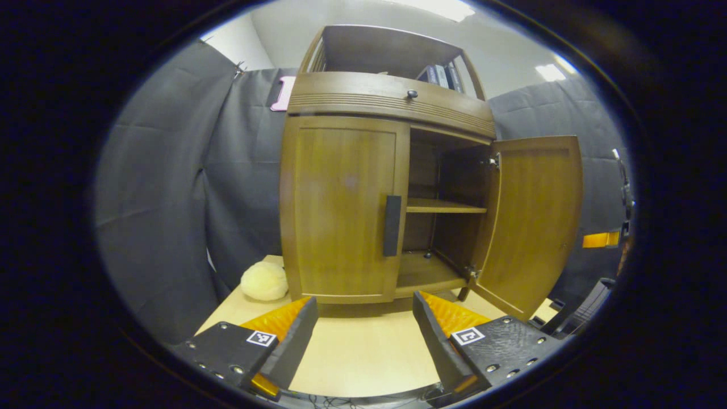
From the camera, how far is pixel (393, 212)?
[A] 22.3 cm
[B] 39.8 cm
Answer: B
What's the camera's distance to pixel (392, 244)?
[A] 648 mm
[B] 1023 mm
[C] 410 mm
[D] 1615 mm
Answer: C
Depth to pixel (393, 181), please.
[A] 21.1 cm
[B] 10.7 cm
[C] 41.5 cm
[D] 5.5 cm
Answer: C
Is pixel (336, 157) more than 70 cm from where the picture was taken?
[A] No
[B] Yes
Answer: A
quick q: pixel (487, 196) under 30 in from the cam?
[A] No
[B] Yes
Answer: B
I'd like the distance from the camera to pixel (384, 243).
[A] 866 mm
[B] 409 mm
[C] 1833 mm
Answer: B
